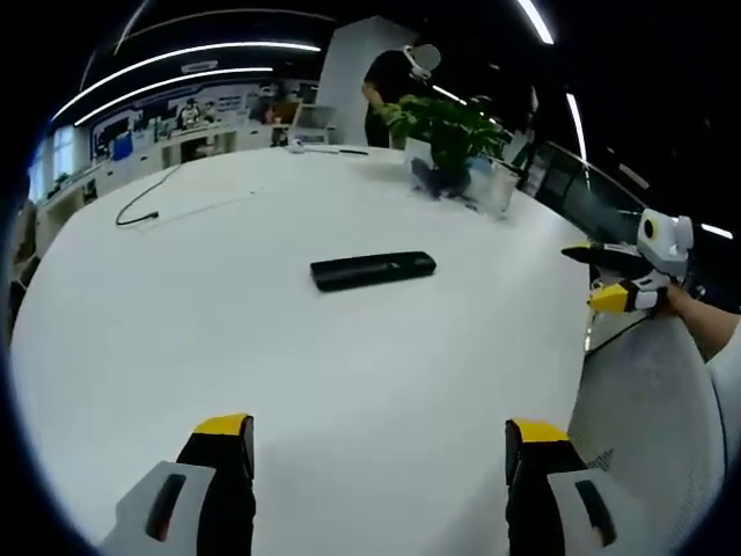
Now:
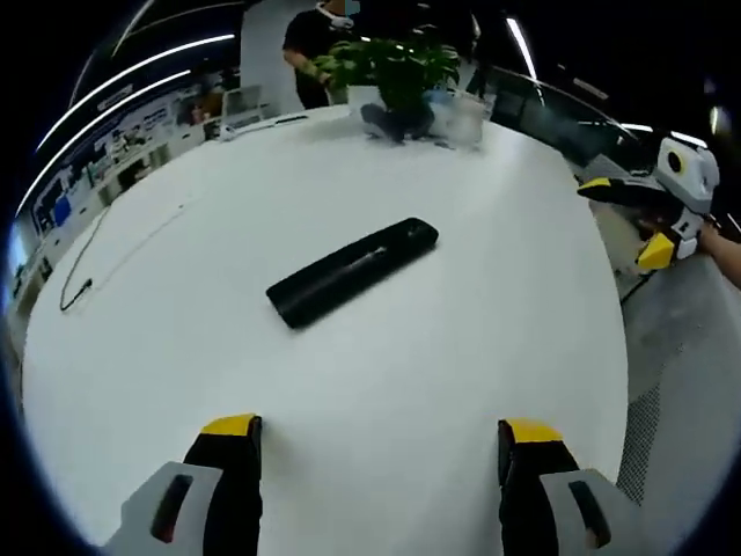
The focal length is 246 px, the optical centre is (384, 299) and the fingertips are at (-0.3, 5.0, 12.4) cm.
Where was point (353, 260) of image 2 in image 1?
[373, 264]
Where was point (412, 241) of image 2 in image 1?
[416, 266]
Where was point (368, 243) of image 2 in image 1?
[387, 258]
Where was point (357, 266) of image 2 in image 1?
[374, 269]
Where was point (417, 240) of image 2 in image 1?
[420, 266]
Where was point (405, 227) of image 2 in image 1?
[415, 256]
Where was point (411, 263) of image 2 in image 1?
[412, 279]
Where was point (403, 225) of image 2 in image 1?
[414, 254]
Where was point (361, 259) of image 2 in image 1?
[379, 266]
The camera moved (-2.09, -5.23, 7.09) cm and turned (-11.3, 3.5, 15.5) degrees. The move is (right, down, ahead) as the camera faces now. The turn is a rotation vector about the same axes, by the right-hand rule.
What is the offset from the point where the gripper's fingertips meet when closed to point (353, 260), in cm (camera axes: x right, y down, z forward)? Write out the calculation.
Match in image 1: (373, 264)
Lens distortion: small
Without the rotation = (373, 264) rotated by (11.3, -3.5, -15.5) degrees = (341, 219)
Shift in y = 219 - 260 = -41 px
Pixels from centre = 219 - 299 = -80 px
Depth = (focal length * move down - pixels from centre * move ahead) / shift = (246 * (-5.23) - (-80) * 7.09) / (-41) = (-1286.58 - (-567.2)) / (-41) = -719.38 / (-41) = 17.5 cm
Right of the camera = (x - centre x) * depth / focal length = (353 - 384) * 17.5 / 246 = -2.2 cm
Down from the camera = (y - centre y) * depth / focal length = (260 - 299) * 17.5 / 246 = -2.8 cm
Offset = (right, down, depth) - fingertips = (-2.2, -2.8, 17.5) - (-0.3, 5.0, 12.4) = (-1.9, -7.8, 5.1) cm
If I closed now, would that point be between the fingertips? no
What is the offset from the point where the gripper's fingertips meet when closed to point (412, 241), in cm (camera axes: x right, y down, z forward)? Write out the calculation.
Match in image 1: (416, 266)
Lens distortion: small
Without the rotation = (416, 266) rotated by (11.3, -3.5, -15.5) degrees = (385, 210)
Shift in y = 210 - 241 = -31 px
Pixels from centre = 210 - 299 = -89 px
Depth = (focal length * move down - pixels from centre * move ahead) / shift = (246 * (-5.23) - (-89) * 7.09) / (-31) = (-1286.58 - (-631.01)) / (-31) = -655.57 / (-31) = 21.1 cm
Right of the camera: about 2.5 cm
Down from the camera: about -5.2 cm
Offset = (right, down, depth) - fingertips = (2.5, -5.2, 21.1) - (-0.3, 5.0, 12.4) = (2.8, -10.2, 8.7) cm
If I closed now, would that point be between the fingertips? no
